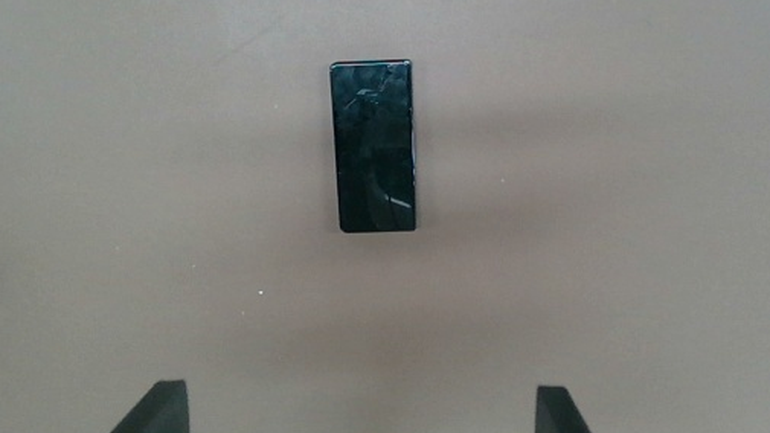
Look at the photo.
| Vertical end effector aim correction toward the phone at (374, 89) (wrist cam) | up |
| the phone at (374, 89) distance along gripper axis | 37.4 cm |
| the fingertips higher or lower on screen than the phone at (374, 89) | lower |
